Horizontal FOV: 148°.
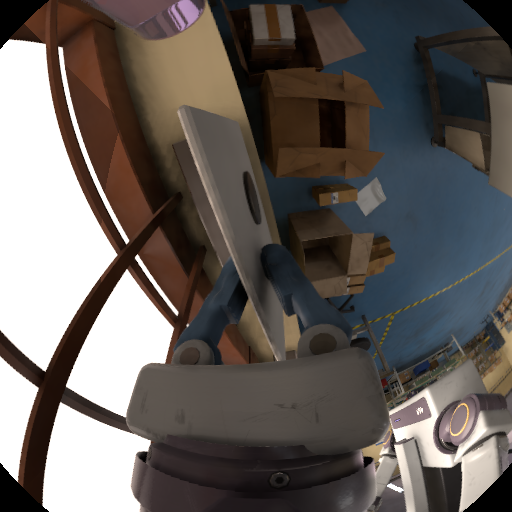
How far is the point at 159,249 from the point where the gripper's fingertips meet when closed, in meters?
0.11

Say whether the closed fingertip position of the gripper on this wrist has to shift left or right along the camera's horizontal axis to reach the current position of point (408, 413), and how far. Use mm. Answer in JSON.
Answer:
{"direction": "right", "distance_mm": 373}

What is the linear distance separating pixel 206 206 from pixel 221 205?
0.12m

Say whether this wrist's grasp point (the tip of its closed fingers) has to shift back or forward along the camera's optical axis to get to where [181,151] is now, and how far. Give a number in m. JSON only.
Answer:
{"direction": "forward", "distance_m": 0.022}

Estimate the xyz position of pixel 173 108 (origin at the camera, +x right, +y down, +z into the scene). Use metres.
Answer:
(-0.079, -0.142, 0.142)

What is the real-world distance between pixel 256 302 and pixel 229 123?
10.3 cm

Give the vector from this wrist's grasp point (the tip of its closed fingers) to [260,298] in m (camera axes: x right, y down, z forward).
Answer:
(0.000, 0.017, -0.030)

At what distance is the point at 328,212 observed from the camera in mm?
1204

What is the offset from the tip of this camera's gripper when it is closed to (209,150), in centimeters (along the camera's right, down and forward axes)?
(-1.7, -3.8, -6.5)

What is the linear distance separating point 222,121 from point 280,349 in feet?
0.47

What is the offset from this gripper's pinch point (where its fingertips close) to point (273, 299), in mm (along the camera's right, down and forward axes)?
(10, 27, 13)

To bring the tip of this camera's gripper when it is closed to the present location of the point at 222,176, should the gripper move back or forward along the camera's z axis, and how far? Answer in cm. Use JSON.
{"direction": "back", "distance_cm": 5.5}

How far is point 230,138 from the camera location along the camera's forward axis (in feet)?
0.31

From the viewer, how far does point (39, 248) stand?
0.244 ft

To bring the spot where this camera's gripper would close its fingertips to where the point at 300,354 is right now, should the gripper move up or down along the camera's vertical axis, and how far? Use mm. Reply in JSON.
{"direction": "down", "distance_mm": 29}

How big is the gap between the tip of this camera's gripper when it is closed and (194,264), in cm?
10.3

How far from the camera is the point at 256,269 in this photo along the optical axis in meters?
0.10

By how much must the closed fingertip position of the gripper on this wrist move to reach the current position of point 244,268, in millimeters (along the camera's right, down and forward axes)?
(-7, 2, -46)

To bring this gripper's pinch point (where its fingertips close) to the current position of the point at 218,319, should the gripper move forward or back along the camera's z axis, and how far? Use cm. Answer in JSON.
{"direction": "back", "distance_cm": 3.4}

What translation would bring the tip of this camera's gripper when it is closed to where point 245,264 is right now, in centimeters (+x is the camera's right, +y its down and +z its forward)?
(-0.6, 0.0, -4.6)
